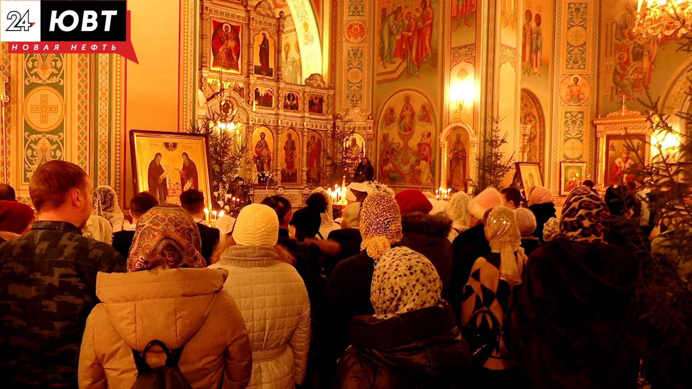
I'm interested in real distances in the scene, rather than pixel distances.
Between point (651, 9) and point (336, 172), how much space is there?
391 inches

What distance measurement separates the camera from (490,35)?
16391 millimetres

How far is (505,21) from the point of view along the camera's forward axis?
16.8 meters

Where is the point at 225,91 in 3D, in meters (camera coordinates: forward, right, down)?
(16.47, -3.35, -2.87)

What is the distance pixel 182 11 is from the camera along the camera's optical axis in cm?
927

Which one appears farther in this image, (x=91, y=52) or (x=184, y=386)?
(x=91, y=52)

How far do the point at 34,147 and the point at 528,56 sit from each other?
51.3 feet

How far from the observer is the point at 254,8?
700 inches

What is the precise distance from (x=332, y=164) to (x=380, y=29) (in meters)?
4.73

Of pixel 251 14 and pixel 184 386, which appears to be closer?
pixel 184 386

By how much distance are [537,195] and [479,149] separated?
32.2ft

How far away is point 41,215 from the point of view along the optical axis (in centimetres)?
258

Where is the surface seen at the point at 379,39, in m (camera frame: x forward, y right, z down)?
(19.42, 1.11, -5.12)

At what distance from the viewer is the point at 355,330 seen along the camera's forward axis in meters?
2.50

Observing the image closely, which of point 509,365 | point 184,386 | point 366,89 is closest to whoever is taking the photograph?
point 184,386

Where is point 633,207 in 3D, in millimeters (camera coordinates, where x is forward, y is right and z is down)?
(3004, 1463, 65)

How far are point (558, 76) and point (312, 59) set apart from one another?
327 inches

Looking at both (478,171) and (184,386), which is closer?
(184,386)

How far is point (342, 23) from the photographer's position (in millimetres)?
19422

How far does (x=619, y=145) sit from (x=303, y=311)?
18.4 metres

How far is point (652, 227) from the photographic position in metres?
4.24

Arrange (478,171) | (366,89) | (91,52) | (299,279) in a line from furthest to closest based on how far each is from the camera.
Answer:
(366,89)
(478,171)
(91,52)
(299,279)

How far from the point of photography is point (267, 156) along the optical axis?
1795 cm
